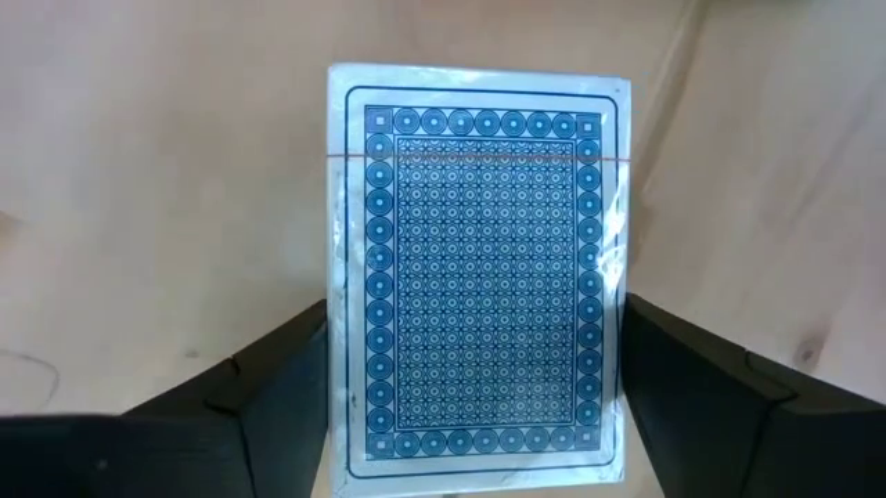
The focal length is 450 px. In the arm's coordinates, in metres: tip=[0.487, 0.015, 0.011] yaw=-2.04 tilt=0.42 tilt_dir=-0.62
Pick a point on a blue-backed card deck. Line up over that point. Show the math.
Blue-backed card deck: pixel (478, 154)
Where the gripper would land: (482, 321)
Gap right in the picture: about -0.003 m
Gap up in the picture: about 0.037 m
Picture right, in the arm's axes = (cos(yaw), sin(yaw)) = (cos(-2.04), sin(-2.04)) = (-0.452, -0.892)
Picture up, in the arm's axes = (-sin(yaw), cos(yaw)) = (0.892, -0.452)
Move = gap right * picture right + gap up * picture up = -0.003 * (-0.452, -0.892) + 0.037 * (0.892, -0.452) = (0.034, -0.014) m
New position = tip + move = (0.487, 0.015) + (0.034, -0.014) = (0.521, 0.001) m
Length of the move = sqrt(0.034^2 + (-0.014)^2) = 0.037 m
Lined up before moving (within 0.02 m)? 0.037 >= 0.02, so no
